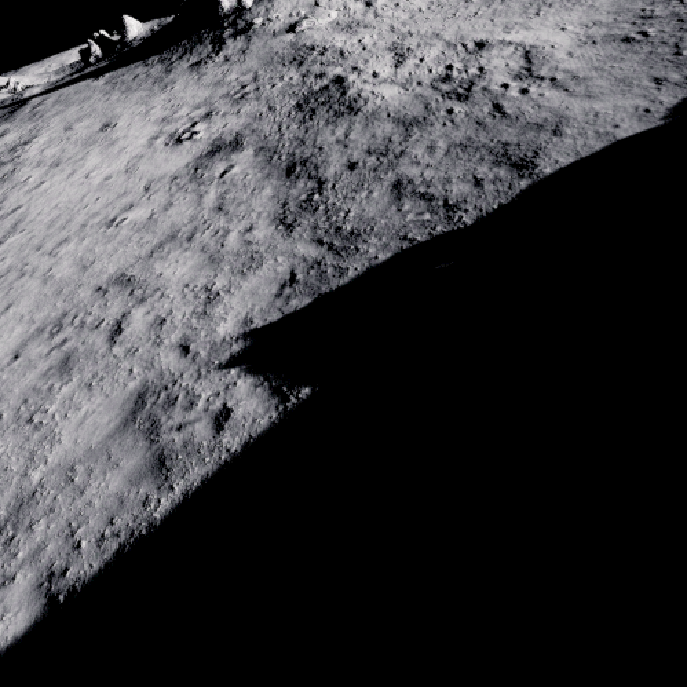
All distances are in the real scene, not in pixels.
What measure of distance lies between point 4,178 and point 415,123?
57.0ft

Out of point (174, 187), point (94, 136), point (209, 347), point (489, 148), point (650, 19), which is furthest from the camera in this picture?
point (94, 136)

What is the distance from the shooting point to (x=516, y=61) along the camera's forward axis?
54.5ft

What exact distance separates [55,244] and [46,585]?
11050mm

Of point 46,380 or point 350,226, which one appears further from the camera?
point 350,226

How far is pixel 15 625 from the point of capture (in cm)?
529

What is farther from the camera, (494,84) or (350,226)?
(494,84)

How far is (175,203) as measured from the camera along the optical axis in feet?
45.2

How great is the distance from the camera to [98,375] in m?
8.69

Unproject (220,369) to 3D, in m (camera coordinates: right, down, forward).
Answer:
(-2.30, 0.49, 8.11)

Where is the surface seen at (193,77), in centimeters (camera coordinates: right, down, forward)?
(-819, -1441, 2381)

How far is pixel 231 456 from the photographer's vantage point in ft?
21.4

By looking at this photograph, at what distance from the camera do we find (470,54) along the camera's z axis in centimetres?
1831

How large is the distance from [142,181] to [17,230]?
4485 millimetres

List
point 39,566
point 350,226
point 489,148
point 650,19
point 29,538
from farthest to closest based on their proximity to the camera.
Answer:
point 650,19 → point 489,148 → point 350,226 → point 29,538 → point 39,566

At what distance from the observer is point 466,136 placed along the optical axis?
13.1 metres

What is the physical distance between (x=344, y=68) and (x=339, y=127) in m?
6.78

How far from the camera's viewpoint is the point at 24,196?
16.6 m

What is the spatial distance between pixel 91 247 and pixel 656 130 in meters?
14.8

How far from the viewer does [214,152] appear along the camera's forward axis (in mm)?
16182

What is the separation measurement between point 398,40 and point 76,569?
24.4m

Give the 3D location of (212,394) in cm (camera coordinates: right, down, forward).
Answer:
(-233, 90, 766)

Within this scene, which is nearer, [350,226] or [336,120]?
[350,226]
